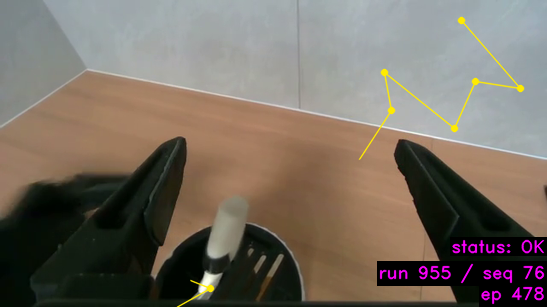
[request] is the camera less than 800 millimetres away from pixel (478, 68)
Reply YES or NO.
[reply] YES.
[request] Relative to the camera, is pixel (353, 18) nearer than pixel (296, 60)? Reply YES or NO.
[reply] YES.
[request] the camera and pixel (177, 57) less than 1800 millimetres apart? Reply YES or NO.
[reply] YES.
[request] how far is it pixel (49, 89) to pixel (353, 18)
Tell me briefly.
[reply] The distance is about 898 millimetres.
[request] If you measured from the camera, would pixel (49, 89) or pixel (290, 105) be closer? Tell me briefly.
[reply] Pixel (290, 105) is the nearer one.
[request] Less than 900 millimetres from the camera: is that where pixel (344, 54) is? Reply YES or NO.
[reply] YES.
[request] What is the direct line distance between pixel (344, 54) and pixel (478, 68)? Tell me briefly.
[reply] About 235 millimetres apart.
